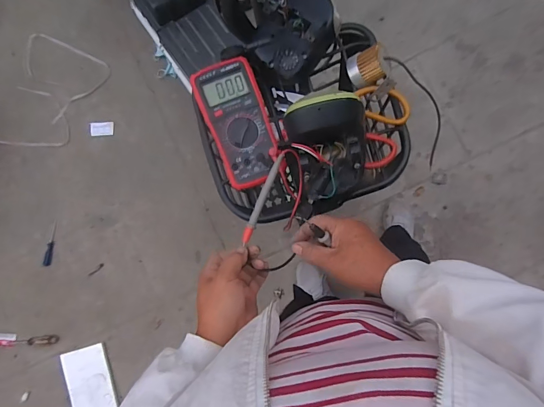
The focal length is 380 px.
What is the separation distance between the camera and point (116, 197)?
4.714ft

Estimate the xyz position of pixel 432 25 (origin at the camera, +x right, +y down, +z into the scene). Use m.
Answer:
(0.561, -0.621, 1.310)

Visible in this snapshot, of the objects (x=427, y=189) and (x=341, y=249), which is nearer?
(x=341, y=249)

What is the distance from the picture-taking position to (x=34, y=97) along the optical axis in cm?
150.2

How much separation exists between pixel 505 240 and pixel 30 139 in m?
1.791

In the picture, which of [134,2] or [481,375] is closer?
[481,375]

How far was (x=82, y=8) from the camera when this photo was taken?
1.526 metres

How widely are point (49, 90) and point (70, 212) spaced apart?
0.495 metres

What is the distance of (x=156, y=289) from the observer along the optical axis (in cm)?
144.4

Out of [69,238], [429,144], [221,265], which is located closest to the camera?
[221,265]

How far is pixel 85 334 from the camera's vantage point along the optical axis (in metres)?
1.434

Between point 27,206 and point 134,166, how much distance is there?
0.407 metres

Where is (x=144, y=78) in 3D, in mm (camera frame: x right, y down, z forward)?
(-500, -491, 1477)

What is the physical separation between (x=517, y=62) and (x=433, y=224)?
2.090ft

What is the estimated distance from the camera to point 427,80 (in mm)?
1328

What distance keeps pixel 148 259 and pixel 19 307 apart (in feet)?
1.913

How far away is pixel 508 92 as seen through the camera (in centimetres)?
124.1

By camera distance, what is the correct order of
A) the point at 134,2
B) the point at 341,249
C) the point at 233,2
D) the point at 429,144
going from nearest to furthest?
the point at 341,249 < the point at 233,2 < the point at 134,2 < the point at 429,144

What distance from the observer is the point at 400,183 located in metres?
1.224

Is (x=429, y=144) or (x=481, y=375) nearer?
(x=481, y=375)

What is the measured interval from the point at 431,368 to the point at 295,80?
464 mm

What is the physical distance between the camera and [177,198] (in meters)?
1.418

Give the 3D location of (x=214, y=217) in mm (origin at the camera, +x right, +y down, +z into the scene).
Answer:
(-217, 54, 1416)
